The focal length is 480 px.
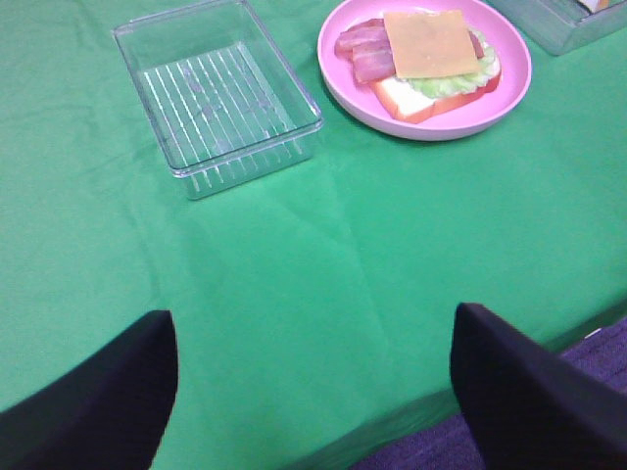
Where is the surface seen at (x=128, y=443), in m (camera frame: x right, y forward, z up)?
(-0.034, 0.092, -0.043)

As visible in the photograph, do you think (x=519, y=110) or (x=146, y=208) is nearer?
(x=146, y=208)

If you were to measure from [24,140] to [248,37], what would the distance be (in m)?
0.24

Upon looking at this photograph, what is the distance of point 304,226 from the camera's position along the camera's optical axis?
16.00 inches

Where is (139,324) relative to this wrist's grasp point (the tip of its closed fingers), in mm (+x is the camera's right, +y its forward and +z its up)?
(-38, -14, 7)

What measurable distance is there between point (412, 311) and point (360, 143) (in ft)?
0.56

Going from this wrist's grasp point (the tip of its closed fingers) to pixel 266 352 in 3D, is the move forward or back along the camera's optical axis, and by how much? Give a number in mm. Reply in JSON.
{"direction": "forward", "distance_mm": 228}

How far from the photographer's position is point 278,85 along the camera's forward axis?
1.608ft

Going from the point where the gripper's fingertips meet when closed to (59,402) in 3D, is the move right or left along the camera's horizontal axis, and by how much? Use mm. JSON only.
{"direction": "left", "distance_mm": 40}

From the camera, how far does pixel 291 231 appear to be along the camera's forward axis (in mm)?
403

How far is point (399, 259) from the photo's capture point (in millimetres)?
393

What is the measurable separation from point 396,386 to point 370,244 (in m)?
0.11

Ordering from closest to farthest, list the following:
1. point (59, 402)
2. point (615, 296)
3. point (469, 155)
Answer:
point (59, 402), point (615, 296), point (469, 155)

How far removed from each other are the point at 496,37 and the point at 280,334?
384 millimetres

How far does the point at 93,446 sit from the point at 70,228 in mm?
361

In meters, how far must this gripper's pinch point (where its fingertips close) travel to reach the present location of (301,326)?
0.24

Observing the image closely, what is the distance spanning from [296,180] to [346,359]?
16.3 centimetres

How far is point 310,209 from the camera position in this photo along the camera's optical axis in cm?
41.6

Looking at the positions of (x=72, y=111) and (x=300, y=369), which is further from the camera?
(x=72, y=111)

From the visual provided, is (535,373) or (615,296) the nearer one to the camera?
(535,373)

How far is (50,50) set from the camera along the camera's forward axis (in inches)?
20.12

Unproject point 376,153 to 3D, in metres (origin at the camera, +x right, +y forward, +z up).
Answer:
(0.061, 0.451, 0.056)

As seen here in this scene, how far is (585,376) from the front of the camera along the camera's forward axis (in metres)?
0.09

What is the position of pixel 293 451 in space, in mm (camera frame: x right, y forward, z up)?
(-12, 316, -155)

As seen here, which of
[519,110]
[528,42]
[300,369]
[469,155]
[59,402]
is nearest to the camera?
[59,402]

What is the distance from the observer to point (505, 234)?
0.41 m

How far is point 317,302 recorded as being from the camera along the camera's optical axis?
371 millimetres
